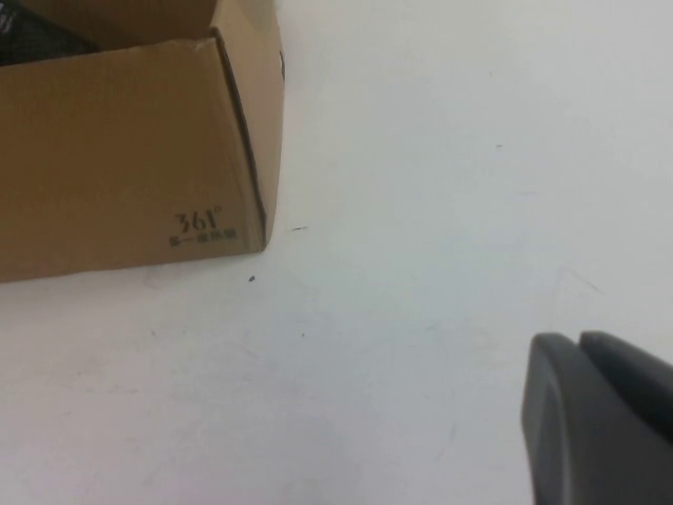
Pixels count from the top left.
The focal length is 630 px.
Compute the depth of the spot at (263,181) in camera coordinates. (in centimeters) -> 32.2 centimeters
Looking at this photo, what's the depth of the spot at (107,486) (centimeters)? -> 25.1 centimeters
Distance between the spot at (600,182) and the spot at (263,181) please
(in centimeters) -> 18.3 centimeters
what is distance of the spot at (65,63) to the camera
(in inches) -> 10.5 inches
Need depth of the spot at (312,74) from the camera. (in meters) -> 0.498 meters
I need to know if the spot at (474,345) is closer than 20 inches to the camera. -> yes
